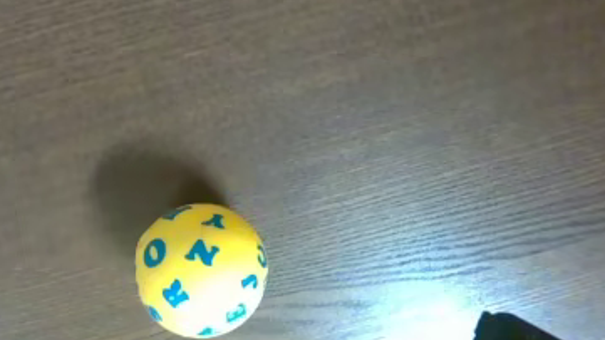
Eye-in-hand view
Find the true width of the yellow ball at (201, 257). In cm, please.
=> About 6.2 centimeters.
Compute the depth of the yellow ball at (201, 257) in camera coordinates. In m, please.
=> 0.247 meters from the camera.
